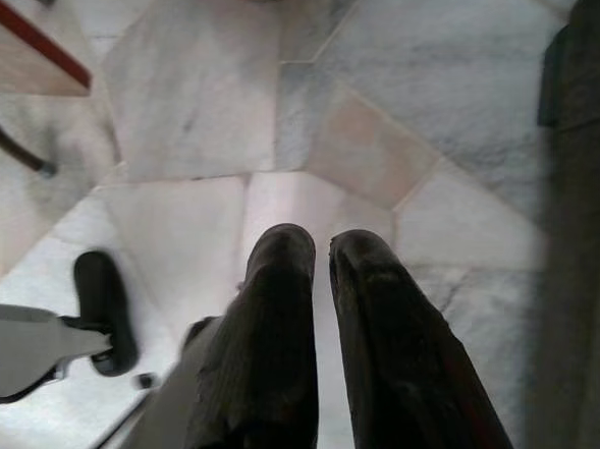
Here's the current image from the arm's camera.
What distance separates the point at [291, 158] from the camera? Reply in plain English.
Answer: Judging by eye, the point at [291, 158] is 63.8 cm from the camera.
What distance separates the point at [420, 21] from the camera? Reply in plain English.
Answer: Judging by eye, the point at [420, 21] is 61.7 cm from the camera.
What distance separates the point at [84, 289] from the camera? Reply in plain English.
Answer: Judging by eye, the point at [84, 289] is 65.2 cm from the camera.
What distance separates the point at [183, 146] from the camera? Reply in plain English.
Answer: Judging by eye, the point at [183, 146] is 64.1 cm from the camera.
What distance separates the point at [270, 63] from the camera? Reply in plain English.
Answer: Judging by eye, the point at [270, 63] is 62.9 cm from the camera.
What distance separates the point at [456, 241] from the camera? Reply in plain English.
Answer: Judging by eye, the point at [456, 241] is 65.8 cm from the camera.
